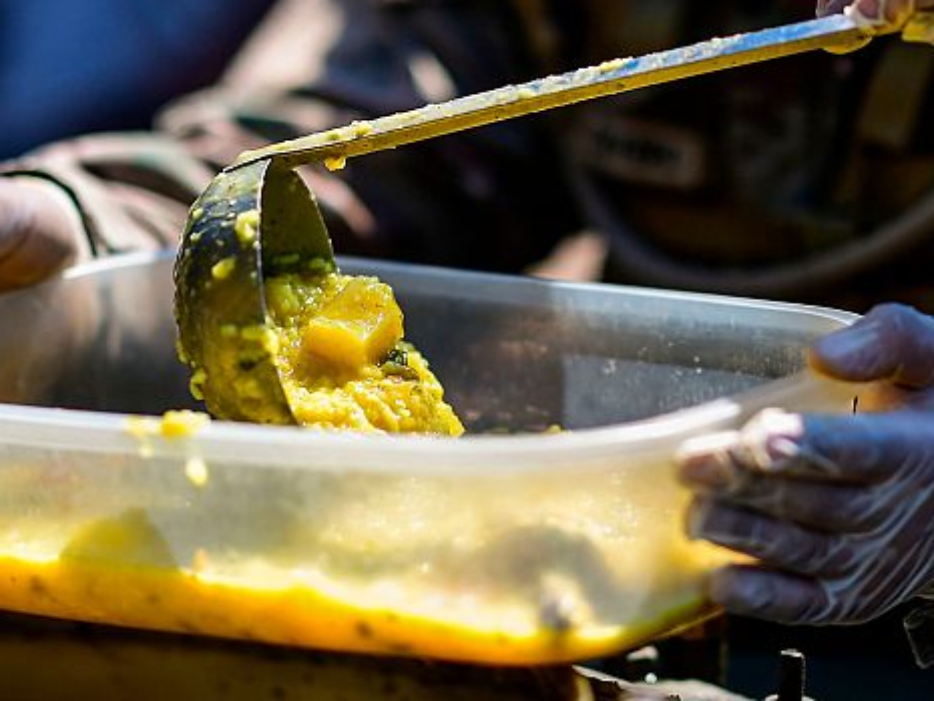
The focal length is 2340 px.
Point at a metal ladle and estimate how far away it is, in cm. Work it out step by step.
Pixel: (236, 280)
Edge pixels: (219, 416), (262, 161)
Size in the image = sqrt((262 - 219)^2 + (416 - 161)^2) = 259 px
Physical size ≈ 9.2 cm
Depth = focal length * physical size / size in the image = 2340 * 9.2 / 259 = 83.1 cm
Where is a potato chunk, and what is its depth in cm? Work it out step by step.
Pixel: (354, 324)
Edge pixels: (308, 352), (396, 300)
Size in the image = sqrt((396 - 308)^2 + (352 - 300)^2) = 102 px
Physical size ≈ 3.8 cm
Depth = focal length * physical size / size in the image = 2340 * 3.8 / 102 = 87.2 cm
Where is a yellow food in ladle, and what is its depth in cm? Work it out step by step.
Pixel: (338, 358)
Edge pixels: (225, 326), (460, 420)
Size in the image = sqrt((460 - 225)^2 + (420 - 326)^2) = 253 px
Physical size ≈ 9.2 cm
Depth = focal length * physical size / size in the image = 2340 * 9.2 / 253 = 85.1 cm
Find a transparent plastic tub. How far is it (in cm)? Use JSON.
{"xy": [294, 505], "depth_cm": 75.8}
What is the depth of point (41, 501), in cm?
79.5
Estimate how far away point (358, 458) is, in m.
0.74
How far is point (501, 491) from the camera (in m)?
0.74
